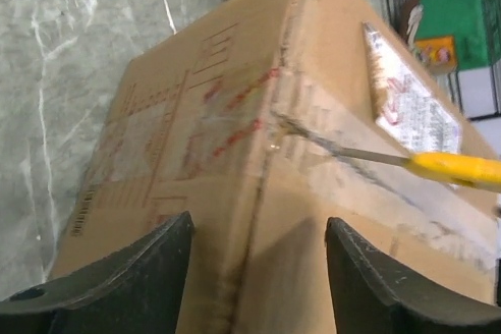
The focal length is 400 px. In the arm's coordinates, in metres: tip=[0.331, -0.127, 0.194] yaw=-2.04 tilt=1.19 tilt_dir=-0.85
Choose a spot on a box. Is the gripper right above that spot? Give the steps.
Box: pixel (195, 141)
Going straight down, the gripper lands at: (257, 224)
Error right in the picture ≈ -0.005 m
Error up in the picture ≈ 0.038 m
Picture right, in the arm's axes = (cos(yaw), sin(yaw)) = (cos(-2.04), sin(-2.04)) = (-0.452, -0.892)
Picture up, in the arm's axes = (-sin(yaw), cos(yaw)) = (0.892, -0.452)
Move = error right × picture right + error up × picture up = -0.005 × (-0.452, -0.892) + 0.038 × (0.892, -0.452) = (0.036, -0.013) m
Target = tip + move = (0.331, -0.127) + (0.036, -0.013) = (0.367, -0.140) m
Length of the move = √(0.036² + (-0.013)²) = 0.038 m
Lined up (within 0.02 m)? 0.038 ≥ 0.02, so no
